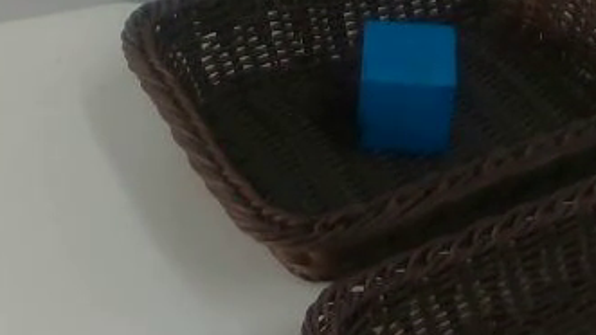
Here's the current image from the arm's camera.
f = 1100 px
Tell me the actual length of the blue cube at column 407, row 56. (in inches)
2.7 inches

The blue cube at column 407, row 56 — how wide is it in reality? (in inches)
1.9 inches

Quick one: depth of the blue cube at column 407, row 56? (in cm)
57.0 centimetres

